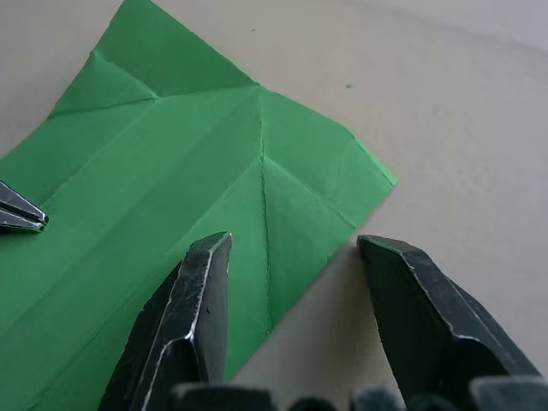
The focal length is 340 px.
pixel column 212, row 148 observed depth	124 mm
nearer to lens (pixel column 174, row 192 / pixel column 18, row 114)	pixel column 174, row 192
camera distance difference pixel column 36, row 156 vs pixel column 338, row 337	38 mm
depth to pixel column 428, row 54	136 mm
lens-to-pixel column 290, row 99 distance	136 mm
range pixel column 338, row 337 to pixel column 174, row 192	72 mm
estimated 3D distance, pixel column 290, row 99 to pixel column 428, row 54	60 mm
